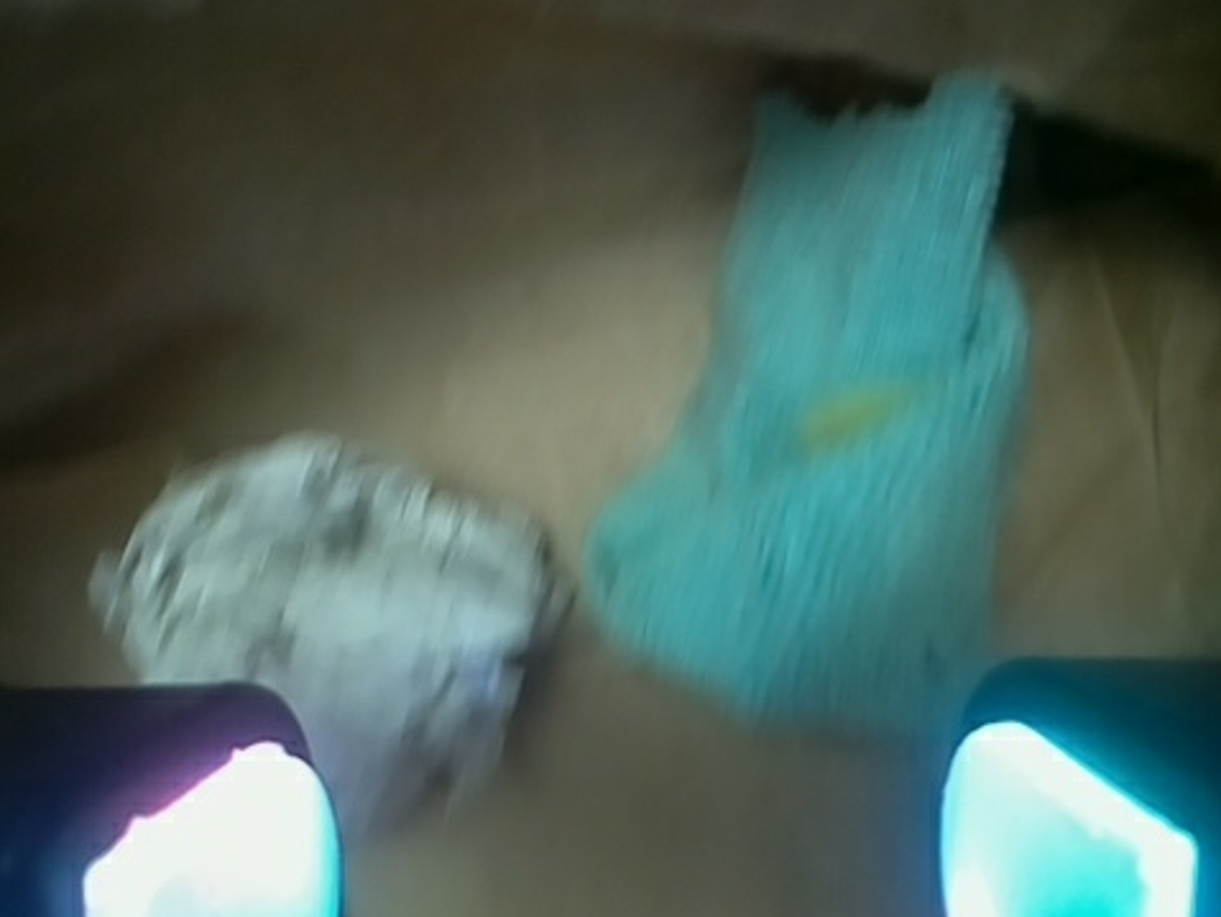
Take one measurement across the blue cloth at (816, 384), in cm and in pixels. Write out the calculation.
True size ≈ 8.2 cm
Edges: (769, 718), (854, 119)
Apparent size = √((854 − 769)² + (718 − 119)²) = 605 px
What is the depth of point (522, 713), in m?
0.142
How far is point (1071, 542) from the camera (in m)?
0.138
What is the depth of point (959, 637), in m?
0.115
